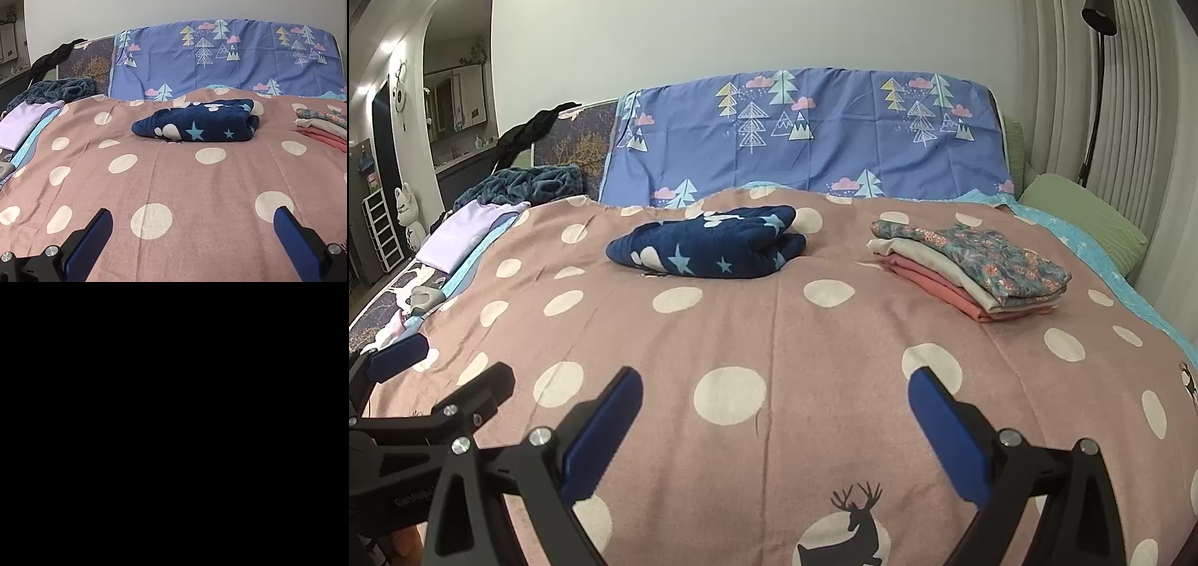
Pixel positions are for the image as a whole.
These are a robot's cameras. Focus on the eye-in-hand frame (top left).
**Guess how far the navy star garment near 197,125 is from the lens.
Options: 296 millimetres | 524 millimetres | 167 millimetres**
524 millimetres

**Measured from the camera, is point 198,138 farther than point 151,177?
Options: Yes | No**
Yes

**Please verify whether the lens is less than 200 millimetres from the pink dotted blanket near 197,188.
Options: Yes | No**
No

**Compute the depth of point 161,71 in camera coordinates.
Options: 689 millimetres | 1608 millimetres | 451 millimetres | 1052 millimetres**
1052 millimetres

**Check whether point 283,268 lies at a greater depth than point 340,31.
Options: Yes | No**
No

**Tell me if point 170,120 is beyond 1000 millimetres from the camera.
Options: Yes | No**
No

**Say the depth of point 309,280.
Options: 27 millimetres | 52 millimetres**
52 millimetres

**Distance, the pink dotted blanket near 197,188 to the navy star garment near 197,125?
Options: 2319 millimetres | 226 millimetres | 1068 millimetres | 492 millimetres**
226 millimetres

